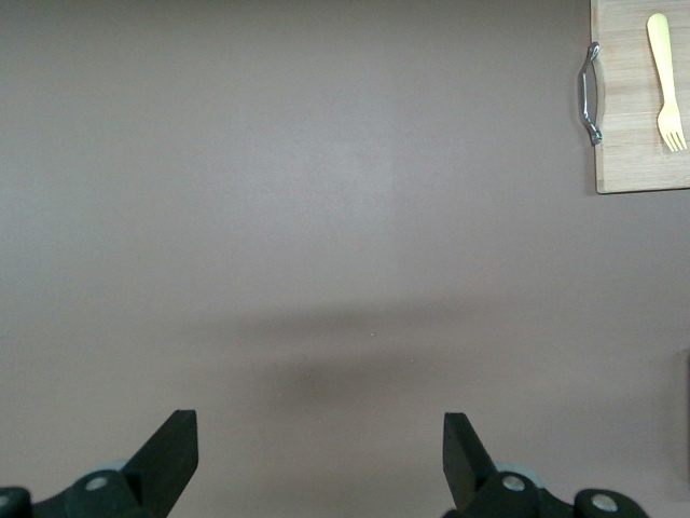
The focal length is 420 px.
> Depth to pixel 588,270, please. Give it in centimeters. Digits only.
52.0
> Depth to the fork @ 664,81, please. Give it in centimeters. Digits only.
49.7
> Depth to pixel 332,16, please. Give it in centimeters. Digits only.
49.8
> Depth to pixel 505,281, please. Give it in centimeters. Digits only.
52.0
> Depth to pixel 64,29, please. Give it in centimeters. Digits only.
49.7
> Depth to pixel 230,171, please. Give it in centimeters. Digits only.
50.9
